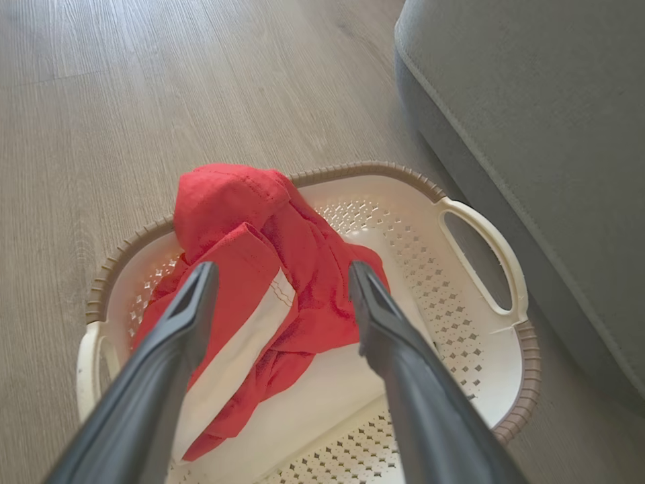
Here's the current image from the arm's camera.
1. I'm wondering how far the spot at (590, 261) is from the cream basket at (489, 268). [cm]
approx. 15.7 cm
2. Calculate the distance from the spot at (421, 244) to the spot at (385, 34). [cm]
approx. 50.7 cm
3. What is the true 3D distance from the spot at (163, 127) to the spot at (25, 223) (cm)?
approx. 20.8 cm
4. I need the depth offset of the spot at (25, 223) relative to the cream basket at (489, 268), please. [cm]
approx. -11.9 cm
